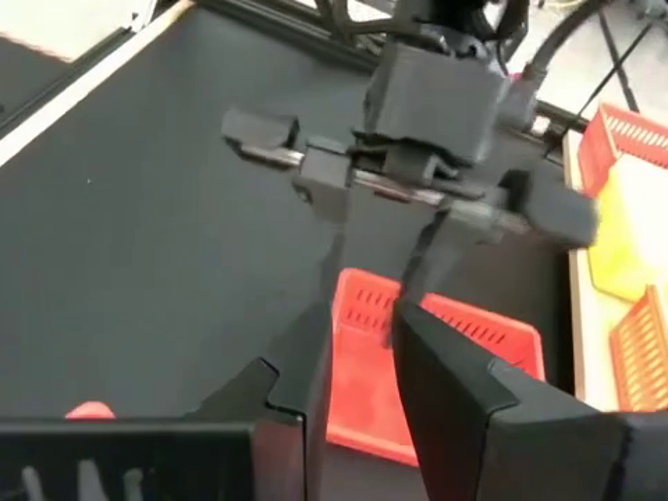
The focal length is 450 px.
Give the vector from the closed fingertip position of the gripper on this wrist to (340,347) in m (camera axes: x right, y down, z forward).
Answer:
(-0.005, 0.053, 0.230)

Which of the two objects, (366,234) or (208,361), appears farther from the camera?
(366,234)

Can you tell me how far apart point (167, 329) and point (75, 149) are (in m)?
0.192

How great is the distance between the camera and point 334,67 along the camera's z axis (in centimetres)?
58.0

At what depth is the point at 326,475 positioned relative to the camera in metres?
0.285

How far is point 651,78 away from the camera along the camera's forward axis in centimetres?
300.7

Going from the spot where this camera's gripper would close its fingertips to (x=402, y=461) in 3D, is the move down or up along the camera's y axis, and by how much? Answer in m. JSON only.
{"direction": "down", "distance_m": 0.119}

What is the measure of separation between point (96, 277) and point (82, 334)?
4.5 centimetres

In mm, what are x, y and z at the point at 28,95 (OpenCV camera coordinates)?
(-279, -142, 411)

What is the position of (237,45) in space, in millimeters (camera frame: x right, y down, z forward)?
(-118, -250, 553)

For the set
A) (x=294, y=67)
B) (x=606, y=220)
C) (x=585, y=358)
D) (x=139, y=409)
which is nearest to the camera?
(x=139, y=409)

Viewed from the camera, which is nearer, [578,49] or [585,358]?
[585,358]

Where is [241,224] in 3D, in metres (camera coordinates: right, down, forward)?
(-0.079, -0.022, 0.388)

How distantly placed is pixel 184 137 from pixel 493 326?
32.2 cm

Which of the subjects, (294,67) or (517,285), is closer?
(517,285)

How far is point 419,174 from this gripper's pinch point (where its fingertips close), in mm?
114

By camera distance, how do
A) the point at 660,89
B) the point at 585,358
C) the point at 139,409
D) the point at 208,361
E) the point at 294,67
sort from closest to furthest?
the point at 139,409 < the point at 208,361 < the point at 585,358 < the point at 294,67 < the point at 660,89

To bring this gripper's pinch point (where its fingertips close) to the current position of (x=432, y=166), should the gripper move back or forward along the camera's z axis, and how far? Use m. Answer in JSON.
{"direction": "forward", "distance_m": 0.096}

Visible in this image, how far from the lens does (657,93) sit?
2.880 meters

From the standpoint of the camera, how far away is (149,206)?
37.4 cm

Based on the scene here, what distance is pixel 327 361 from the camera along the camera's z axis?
81mm

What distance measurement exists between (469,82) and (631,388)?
0.849 ft

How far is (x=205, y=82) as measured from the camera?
49.1 cm

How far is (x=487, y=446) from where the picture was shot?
0.063m

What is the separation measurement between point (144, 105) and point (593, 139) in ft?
1.520

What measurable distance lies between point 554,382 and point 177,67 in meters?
0.483

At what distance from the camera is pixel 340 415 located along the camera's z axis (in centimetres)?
30.8
